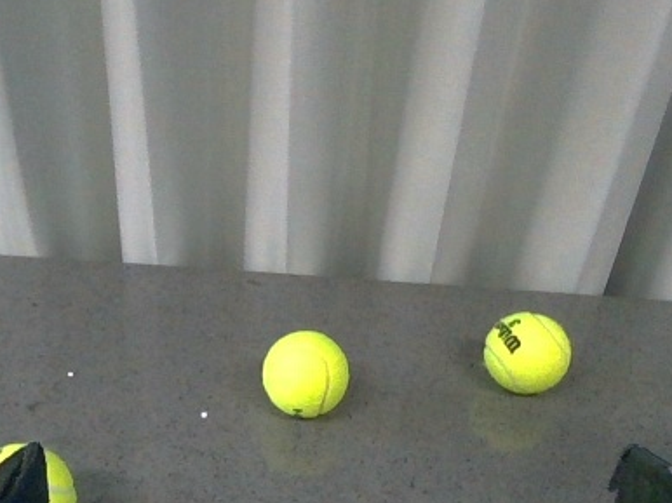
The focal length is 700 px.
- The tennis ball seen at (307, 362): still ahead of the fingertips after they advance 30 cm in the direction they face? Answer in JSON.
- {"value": true}
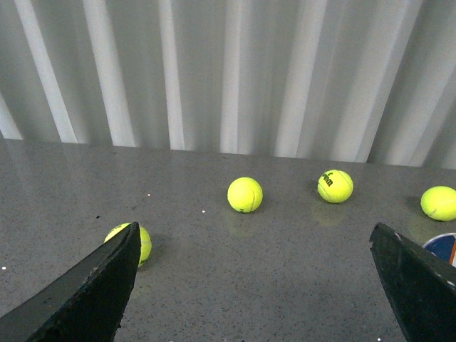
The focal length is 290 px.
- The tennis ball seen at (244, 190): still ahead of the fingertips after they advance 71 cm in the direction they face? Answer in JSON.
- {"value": false}
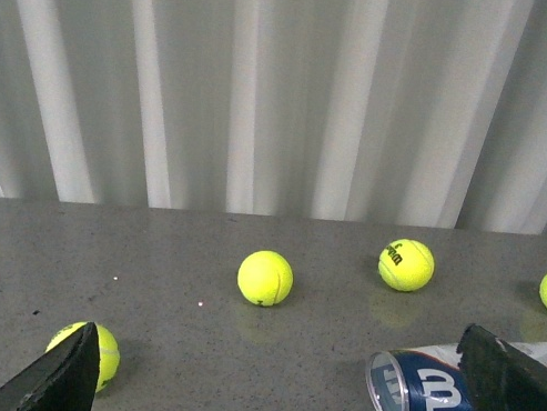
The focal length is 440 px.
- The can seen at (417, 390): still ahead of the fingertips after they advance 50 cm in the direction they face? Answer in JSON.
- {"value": false}
